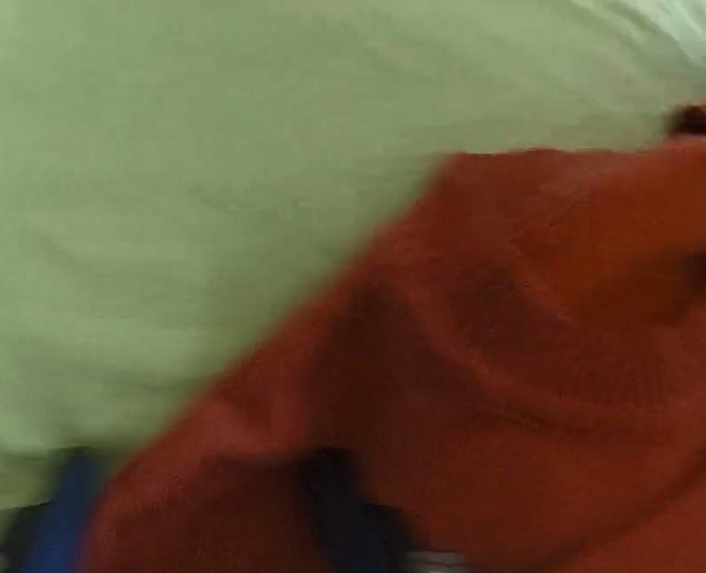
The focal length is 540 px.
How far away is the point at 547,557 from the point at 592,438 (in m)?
0.03

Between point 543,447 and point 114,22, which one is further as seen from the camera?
point 114,22

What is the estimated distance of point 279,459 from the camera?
0.09m

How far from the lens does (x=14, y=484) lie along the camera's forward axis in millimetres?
89

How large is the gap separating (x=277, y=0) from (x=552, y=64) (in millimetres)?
92

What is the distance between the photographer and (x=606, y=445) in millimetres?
98

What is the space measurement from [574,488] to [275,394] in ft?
0.20

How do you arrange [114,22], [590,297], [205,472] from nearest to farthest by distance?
[205,472] → [590,297] → [114,22]

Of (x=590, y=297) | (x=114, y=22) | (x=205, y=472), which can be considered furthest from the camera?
(x=114, y=22)

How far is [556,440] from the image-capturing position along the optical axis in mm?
98

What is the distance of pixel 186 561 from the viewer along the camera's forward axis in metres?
0.08

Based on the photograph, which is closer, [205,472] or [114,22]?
[205,472]

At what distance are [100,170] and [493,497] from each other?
11.3cm

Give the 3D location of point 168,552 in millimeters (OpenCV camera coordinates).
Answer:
(-29, 45, 79)

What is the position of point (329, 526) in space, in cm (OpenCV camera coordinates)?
(-0.2, 3.8, 8.0)

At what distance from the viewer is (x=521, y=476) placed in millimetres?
94

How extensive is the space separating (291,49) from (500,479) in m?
0.12

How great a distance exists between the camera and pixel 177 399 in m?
0.10

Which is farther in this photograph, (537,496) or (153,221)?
(153,221)

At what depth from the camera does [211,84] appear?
134 millimetres

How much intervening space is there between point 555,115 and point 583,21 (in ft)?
0.21

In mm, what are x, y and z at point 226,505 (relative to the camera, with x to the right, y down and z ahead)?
(-20, 37, 85)

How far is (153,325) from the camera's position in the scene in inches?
4.24
